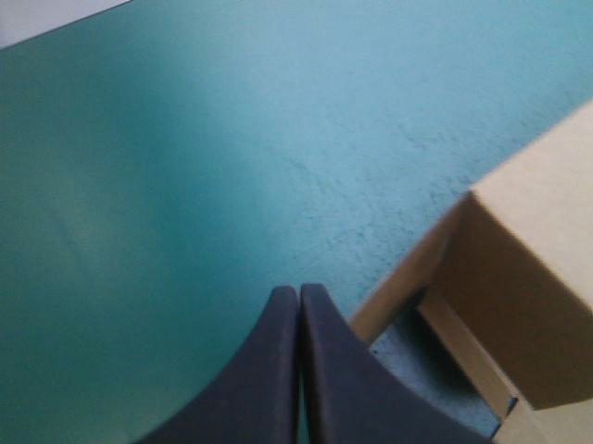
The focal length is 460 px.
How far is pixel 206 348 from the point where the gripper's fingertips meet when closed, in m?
0.273

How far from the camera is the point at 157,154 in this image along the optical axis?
1.399 ft

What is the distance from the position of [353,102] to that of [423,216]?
0.416ft

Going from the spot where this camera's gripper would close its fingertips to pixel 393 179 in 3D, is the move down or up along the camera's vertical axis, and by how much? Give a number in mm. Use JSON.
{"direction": "up", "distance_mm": 49}

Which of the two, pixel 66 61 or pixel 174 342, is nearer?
pixel 174 342

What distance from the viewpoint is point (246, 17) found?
1.549 feet

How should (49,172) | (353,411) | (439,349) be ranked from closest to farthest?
(353,411), (439,349), (49,172)

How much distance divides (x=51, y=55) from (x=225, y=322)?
0.328 m

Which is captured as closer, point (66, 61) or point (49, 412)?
point (49, 412)

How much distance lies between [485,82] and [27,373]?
0.466 meters

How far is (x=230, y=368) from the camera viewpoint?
0.080 meters

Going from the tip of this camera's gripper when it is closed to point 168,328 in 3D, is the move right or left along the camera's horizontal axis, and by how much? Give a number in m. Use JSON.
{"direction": "left", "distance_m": 0.103}

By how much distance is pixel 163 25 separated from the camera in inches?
18.68

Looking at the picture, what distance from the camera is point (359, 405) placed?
0.067m

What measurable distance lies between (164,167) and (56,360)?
0.181 meters

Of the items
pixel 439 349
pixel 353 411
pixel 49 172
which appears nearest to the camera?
pixel 353 411

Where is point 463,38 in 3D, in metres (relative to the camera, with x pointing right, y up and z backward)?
(0.165, 0.156, -0.445)

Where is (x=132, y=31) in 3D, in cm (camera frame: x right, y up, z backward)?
(-16.5, 17.2, -47.4)

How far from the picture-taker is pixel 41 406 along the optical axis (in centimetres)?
36.1

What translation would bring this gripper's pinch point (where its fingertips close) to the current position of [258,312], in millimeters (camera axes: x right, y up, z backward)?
(-29, -61, -256)

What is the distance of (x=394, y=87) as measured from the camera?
0.434m

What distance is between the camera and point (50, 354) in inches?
14.72

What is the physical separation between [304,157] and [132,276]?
181mm

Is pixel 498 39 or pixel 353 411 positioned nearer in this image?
pixel 353 411

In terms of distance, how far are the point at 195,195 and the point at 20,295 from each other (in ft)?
0.546

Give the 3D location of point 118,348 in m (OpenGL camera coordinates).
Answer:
(-0.141, -0.121, -0.373)

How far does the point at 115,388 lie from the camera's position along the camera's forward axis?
14.28 inches
